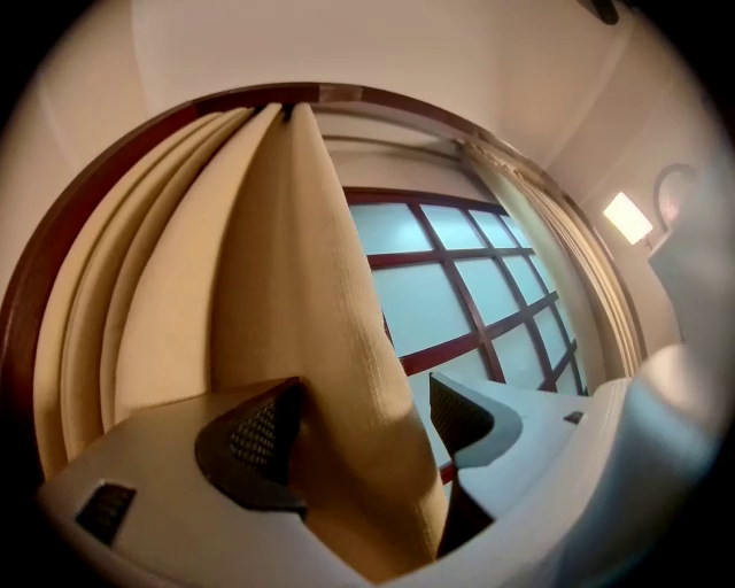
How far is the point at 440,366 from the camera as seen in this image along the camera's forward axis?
34.9 cm

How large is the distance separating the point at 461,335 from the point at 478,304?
0.127 m

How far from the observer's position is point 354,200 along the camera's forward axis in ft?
1.730

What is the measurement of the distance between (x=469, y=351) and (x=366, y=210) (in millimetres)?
501

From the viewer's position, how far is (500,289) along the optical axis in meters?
0.496

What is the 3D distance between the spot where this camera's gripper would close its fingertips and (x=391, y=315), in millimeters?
278

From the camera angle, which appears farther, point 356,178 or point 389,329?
point 356,178

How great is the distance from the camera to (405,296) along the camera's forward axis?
0.412 metres

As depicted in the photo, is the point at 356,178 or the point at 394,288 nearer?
the point at 394,288

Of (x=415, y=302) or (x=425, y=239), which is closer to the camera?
(x=415, y=302)

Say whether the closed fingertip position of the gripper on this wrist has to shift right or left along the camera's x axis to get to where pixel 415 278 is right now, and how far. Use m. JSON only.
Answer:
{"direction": "right", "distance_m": 0.124}

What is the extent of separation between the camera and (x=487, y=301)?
462 mm

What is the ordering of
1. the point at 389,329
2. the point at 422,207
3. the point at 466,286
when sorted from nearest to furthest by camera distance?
1. the point at 389,329
2. the point at 466,286
3. the point at 422,207

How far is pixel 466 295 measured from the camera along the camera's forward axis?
45.0cm

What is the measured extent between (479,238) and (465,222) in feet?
0.291

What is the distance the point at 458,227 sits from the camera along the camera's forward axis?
0.595 metres

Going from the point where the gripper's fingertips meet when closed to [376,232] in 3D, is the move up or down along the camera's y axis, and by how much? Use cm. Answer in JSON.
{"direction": "up", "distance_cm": 22.6}

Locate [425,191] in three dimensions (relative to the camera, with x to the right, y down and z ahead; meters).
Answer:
(0.253, -0.421, 0.642)

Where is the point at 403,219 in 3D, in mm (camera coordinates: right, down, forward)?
(128, -237, 538)

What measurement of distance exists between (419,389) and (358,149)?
985 mm

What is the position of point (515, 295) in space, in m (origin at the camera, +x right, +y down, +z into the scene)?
(0.535, 0.014, 0.504)

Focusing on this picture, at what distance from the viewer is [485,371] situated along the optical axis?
1.185 feet

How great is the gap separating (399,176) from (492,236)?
480 mm

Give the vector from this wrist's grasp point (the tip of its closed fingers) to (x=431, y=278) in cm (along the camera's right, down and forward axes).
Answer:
(17.2, -9.0, 34.2)

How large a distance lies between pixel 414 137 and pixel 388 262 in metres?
0.812

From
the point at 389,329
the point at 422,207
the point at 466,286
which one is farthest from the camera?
the point at 422,207

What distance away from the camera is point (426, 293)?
1.404 feet
